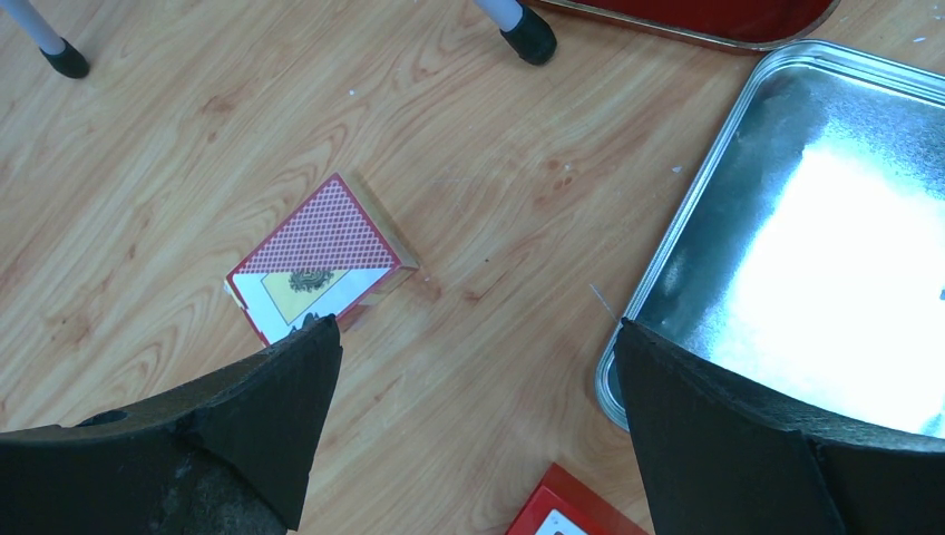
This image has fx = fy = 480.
Looking at this image, would you say the metal tray seen at (792, 287) sits more than 30 cm from the gripper's fingertips in a direct line? Return a boolean.
False

left or right: the glossy red tray seen at (746, 25) position relative to gripper in the image?
right

Which way in the image, up or down, should the robot move the glossy red tray seen at (746, 25) to put it at the metal tray seen at (792, 287)?
down

Picture the gripper moving 7.5 cm forward the way it points: would its fingertips end up past the glossy red tray seen at (746, 25)? Return a boolean.
False

